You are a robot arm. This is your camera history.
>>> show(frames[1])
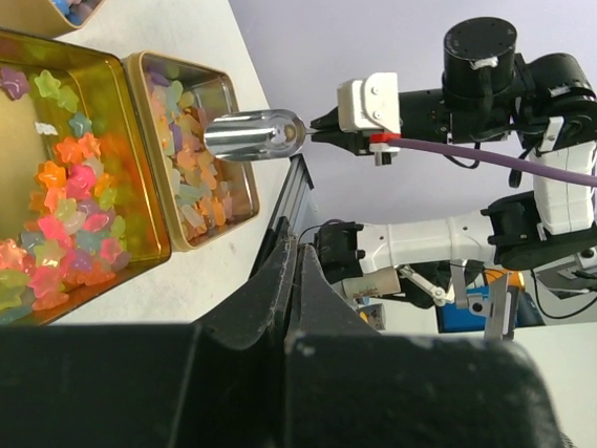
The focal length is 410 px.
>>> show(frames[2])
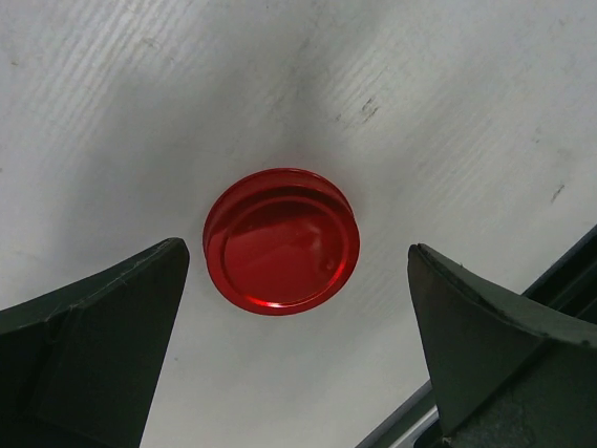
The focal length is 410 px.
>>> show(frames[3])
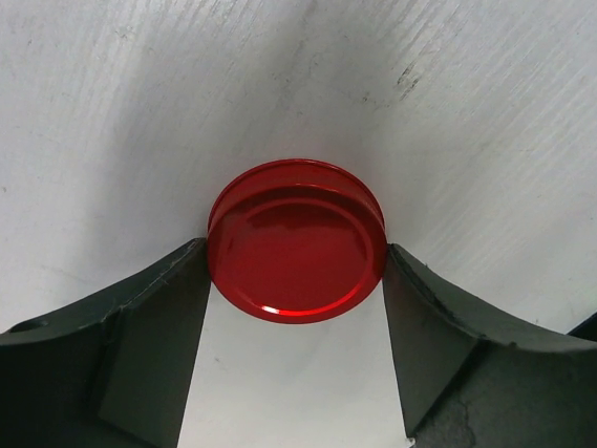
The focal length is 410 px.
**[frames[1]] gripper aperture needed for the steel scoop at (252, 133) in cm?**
5.0 cm

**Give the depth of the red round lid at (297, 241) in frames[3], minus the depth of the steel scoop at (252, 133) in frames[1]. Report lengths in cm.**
-29.1 cm

